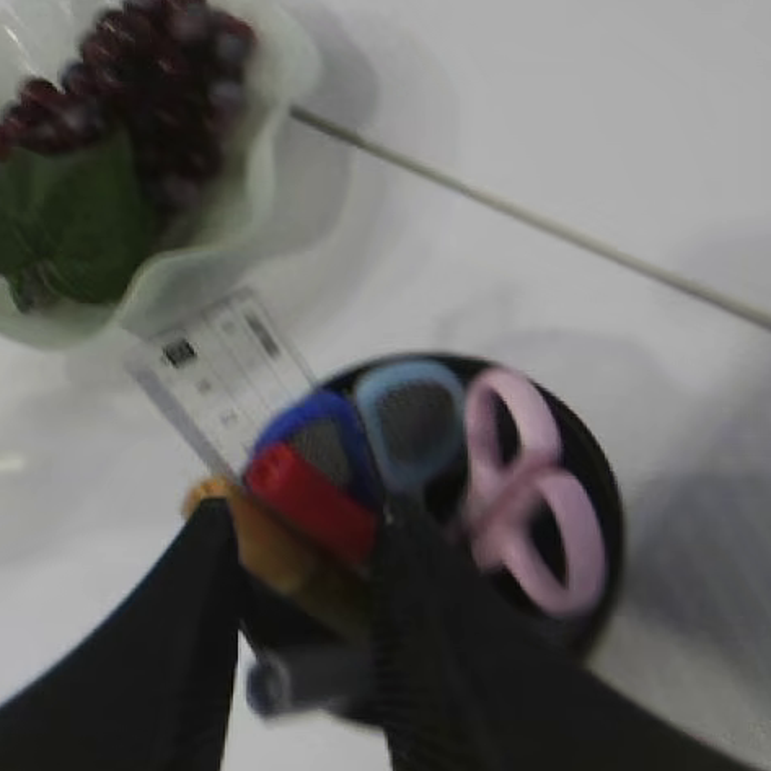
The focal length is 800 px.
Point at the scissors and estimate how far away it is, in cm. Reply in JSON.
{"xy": [506, 496], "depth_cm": 16.4}
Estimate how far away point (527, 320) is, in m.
0.287
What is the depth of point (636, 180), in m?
0.299
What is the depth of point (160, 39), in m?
0.328
